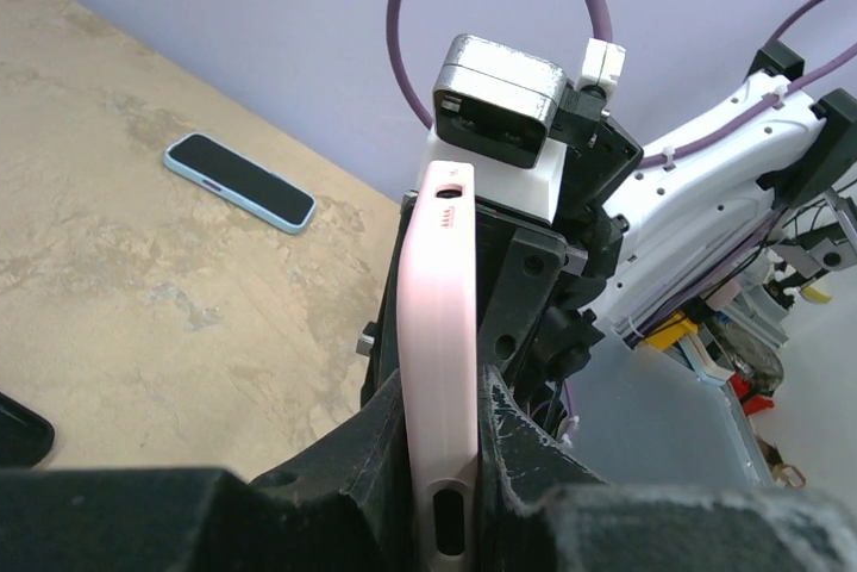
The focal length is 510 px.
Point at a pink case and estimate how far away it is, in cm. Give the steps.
Location: (437, 328)
Edges: (400, 366), (477, 365)
Span in pixels = √((477 − 400)² + (366 − 365)²) = 77 px
Physical span ≈ 1.2 cm
Distance from the camera = focal length × physical span / span in pixels = 510 × 1.2 / 77 = 7.9 cm
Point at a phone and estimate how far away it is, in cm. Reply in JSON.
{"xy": [199, 157], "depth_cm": 53.5}
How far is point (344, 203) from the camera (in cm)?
66.0
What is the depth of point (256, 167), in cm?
58.0
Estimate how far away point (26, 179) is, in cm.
41.1
